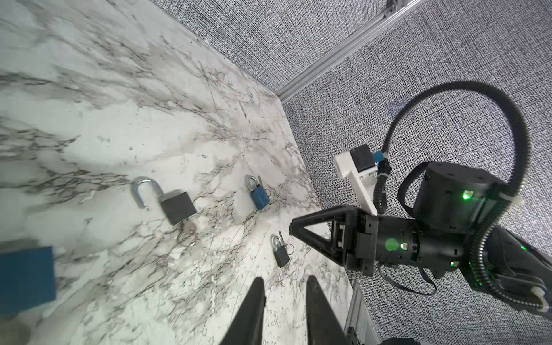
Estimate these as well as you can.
Tell me if the blue padlock near (257, 192) is further right than the fingers. (Y/N)
N
Tell me if the lock near (177, 205) is further right than the fingers. (Y/N)
N
Am I, at my fingertips, closer than 0.2 m to the small dark padlock near (279, 247)? (Y/N)
N
I want to know how far the blue padlock near (257, 192) is from the camera.
It's 0.364 m away.
What is the depth gap between the gripper fingertips and the lock near (177, 205), along the approach direction only?
Roughly 0.128 m.
